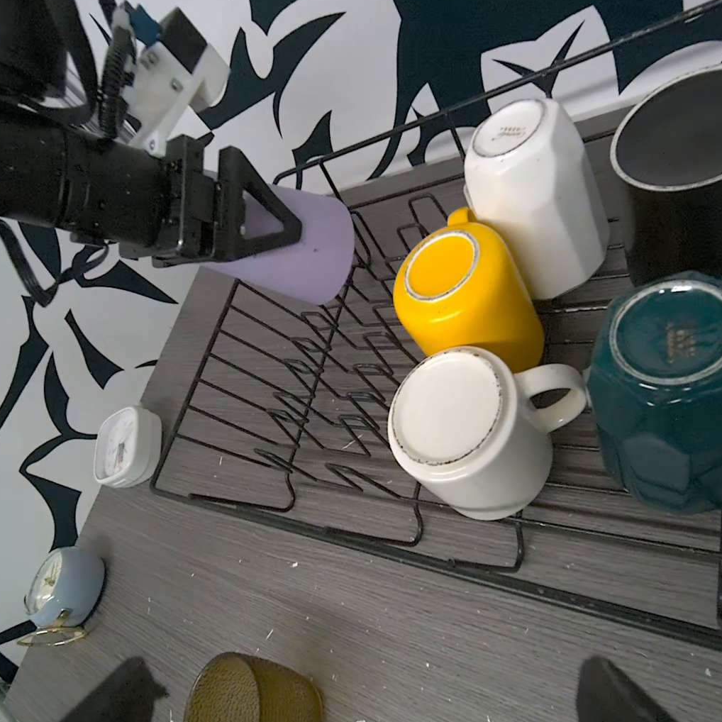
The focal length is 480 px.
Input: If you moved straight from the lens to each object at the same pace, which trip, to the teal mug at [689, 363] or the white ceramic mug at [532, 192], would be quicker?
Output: the teal mug
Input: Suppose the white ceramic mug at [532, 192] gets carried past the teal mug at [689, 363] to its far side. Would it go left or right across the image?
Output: right
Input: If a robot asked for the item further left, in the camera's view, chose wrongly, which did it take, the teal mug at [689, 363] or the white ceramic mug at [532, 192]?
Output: the teal mug
